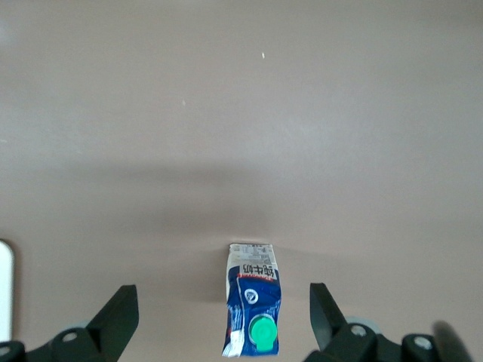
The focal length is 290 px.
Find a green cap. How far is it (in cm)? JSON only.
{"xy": [262, 326], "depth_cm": 32.9}
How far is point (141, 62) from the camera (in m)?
0.491
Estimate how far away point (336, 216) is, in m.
0.510
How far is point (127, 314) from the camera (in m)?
0.136
